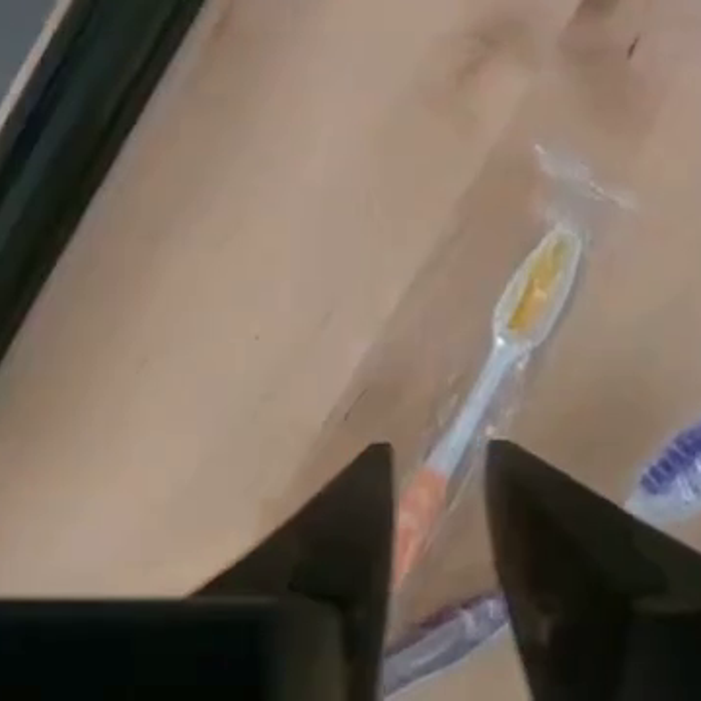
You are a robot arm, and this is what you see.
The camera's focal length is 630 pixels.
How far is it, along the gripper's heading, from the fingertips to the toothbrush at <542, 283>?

The toothbrush at <542, 283>: 5.1 cm.

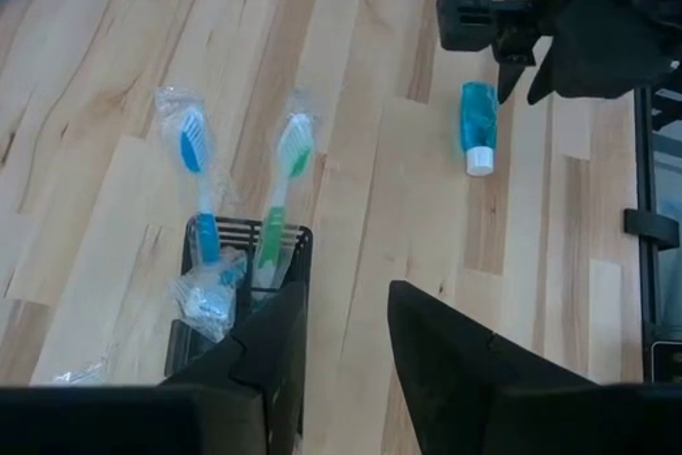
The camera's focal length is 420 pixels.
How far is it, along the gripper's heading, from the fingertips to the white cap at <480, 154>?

The white cap at <480, 154>: 28.9 cm.

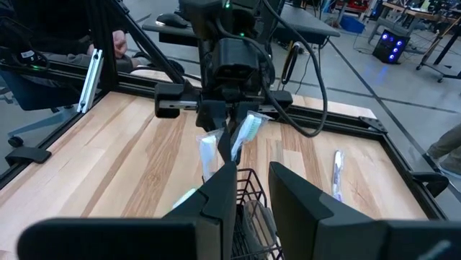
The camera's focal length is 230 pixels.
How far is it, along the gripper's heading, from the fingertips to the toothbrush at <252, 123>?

The toothbrush at <252, 123>: 13.8 cm.

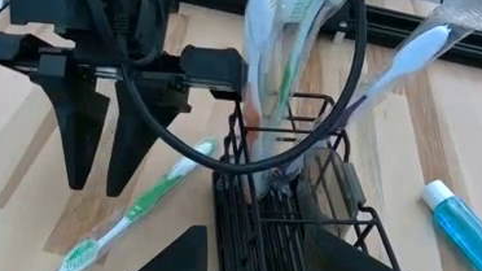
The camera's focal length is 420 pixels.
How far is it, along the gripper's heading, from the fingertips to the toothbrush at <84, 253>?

The toothbrush at <84, 253>: 17.0 cm.

